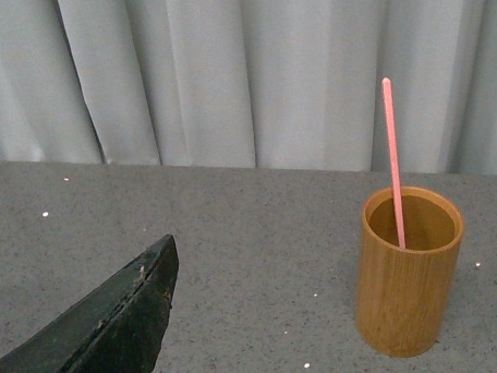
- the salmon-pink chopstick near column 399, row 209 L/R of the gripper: Right.
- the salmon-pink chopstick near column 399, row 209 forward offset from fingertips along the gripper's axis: 218 millimeters.
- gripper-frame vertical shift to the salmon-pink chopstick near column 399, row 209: 159 millimeters down.
